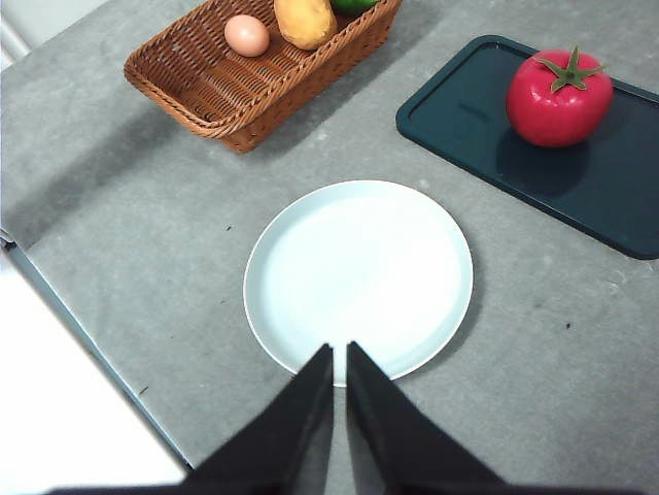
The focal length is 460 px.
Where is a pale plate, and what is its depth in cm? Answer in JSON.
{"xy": [309, 237], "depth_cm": 41.6}
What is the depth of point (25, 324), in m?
0.435
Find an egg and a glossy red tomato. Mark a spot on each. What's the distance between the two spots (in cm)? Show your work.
Egg: pixel (247, 36), depth ≈ 52.1 cm
Glossy red tomato: pixel (558, 98), depth ≈ 36.7 cm
Difference in the image plane ≈ 29.9 cm
Depth difference = 52.1 − 36.7 = 15.4 cm
Distance = √(difference in the image plane² + depth difference²) = √(29.9² + 15.4²) = 33.6 cm
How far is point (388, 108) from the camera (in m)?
0.486
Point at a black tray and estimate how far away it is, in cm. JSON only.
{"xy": [618, 195], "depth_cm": 38.0}
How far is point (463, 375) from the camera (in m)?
0.335
